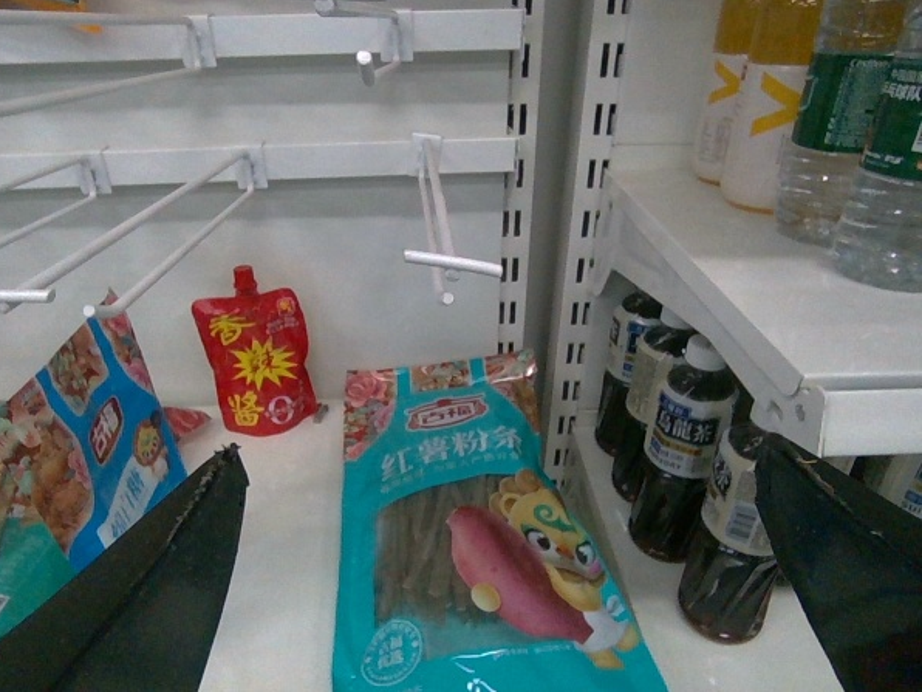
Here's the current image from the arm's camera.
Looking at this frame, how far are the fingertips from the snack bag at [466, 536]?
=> 364 mm
